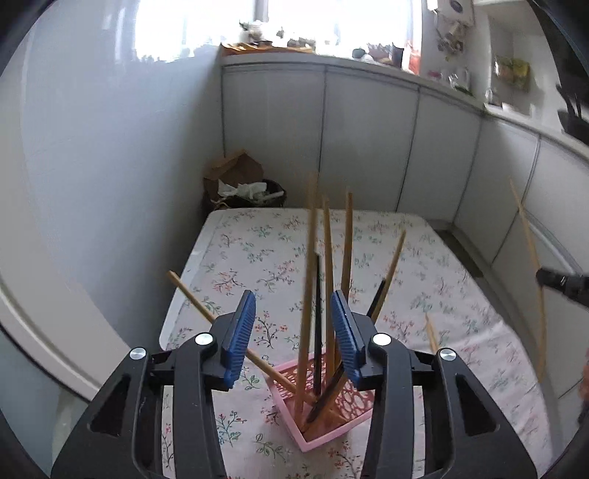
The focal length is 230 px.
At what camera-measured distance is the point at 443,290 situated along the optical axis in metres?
0.366

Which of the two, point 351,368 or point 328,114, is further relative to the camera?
point 328,114

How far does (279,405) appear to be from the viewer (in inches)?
5.45

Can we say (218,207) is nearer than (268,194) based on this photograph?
Yes

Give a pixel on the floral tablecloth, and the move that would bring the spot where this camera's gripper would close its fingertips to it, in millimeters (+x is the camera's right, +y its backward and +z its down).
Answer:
(257, 251), offset (-72, -303, -17)

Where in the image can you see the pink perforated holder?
[324, 412]

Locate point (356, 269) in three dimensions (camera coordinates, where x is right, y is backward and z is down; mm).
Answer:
(114, -409, 51)

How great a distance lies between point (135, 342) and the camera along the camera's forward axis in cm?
32.2

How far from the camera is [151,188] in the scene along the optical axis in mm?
399

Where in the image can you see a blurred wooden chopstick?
(307, 294)

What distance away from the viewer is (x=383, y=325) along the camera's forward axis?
12.29 inches

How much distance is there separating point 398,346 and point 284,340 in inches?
9.71

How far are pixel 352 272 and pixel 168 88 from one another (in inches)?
22.44

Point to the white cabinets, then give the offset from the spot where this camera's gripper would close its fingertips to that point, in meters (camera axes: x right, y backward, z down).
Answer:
(367, 139), offset (0.296, -0.696, -0.451)

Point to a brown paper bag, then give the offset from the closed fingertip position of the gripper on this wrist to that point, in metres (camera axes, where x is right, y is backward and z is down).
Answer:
(239, 177), offset (-0.194, -0.625, -0.259)

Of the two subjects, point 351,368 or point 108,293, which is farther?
point 108,293

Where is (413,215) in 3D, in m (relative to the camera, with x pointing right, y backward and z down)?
(0.333, -0.577, -0.073)

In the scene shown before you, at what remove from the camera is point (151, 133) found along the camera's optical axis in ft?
1.183

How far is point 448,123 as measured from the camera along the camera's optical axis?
0.748m

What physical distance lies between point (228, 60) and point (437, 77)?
128.5 cm

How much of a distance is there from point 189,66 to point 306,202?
2.393ft

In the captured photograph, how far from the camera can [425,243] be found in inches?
18.88
